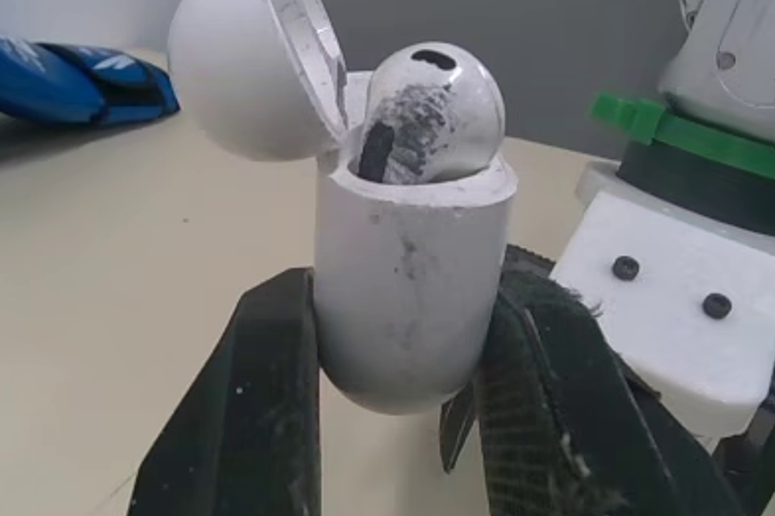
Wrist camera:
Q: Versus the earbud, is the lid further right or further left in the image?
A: left
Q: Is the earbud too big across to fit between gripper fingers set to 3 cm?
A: no
